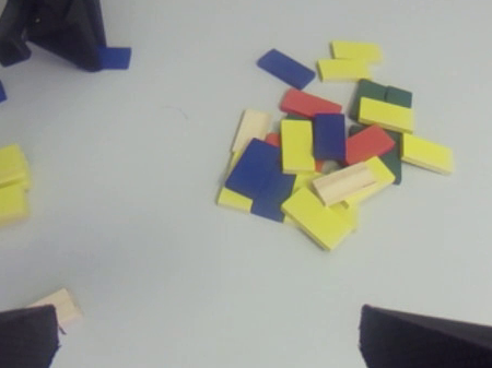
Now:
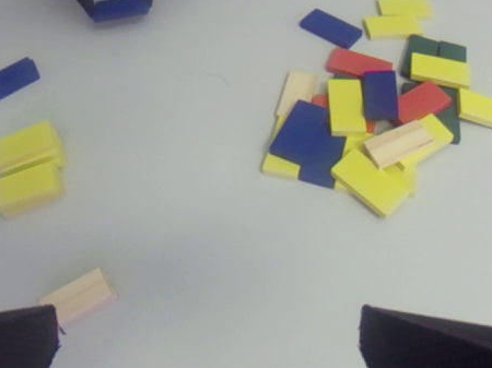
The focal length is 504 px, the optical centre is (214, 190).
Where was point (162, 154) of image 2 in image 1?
[124, 182]
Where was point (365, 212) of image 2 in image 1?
[311, 245]
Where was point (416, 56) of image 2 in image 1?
[364, 100]
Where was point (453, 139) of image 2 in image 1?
[394, 180]
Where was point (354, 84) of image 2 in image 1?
[306, 125]
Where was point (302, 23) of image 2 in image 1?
[259, 62]
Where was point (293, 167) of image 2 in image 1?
[246, 201]
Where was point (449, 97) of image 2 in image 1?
[393, 141]
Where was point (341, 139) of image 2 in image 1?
[291, 176]
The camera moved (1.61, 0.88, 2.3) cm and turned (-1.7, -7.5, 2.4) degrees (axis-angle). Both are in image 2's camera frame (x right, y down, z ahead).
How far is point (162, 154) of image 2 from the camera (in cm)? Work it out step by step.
Match in image 1: (124, 182)
Lens distortion: small
With the camera's turn undone = (124, 182) rotated by (1.7, 7.5, -2.4) degrees = (190, 170)
Disparity in x = 190 - 162 = 28 px
Pixels from centre = 190 - 214 = -24 px
Depth = (focal length * move right - pixels from centre * move ahead) / disparity = (504 * 1.61 - (-24) * 2.3) / 28 = (811.44 - (-55.2)) / 28 = 866.64 / 28 = 31.0 cm
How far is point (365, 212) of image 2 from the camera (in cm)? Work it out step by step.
Match in image 1: (311, 245)
Lens distortion: too large to triangulate
Depth: about 27.2 cm
